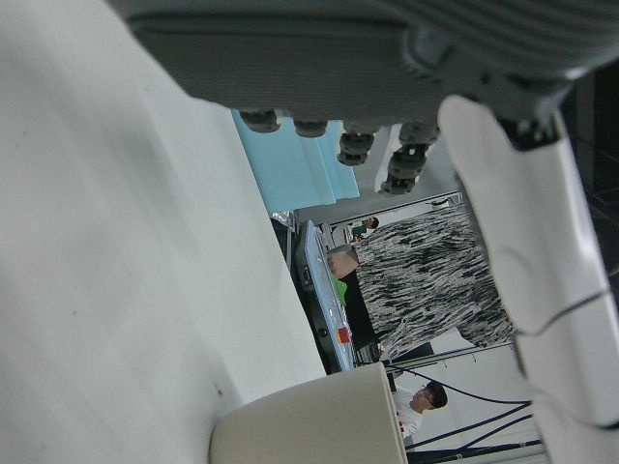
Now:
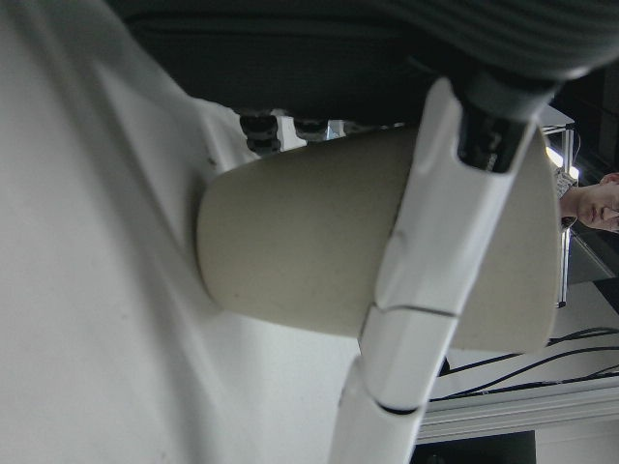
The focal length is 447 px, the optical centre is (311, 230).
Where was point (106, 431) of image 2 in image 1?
out of view
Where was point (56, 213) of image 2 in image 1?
out of view
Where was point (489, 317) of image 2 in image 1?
out of view
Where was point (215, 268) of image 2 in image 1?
out of view
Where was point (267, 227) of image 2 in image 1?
out of view
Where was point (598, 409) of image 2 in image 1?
out of view
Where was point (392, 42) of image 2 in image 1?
on the gripper
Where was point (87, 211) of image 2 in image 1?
out of view
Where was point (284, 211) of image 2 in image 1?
out of view
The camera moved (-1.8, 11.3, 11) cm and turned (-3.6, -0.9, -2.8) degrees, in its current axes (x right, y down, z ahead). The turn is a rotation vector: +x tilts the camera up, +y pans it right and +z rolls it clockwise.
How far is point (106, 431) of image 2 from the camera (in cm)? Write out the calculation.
In image 1: out of view, so can't triangulate
Estimated depth ≈ 9.3 cm
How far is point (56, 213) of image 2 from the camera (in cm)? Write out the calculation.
In image 1: out of view, so can't triangulate
Estimated depth ≈ 9.1 cm
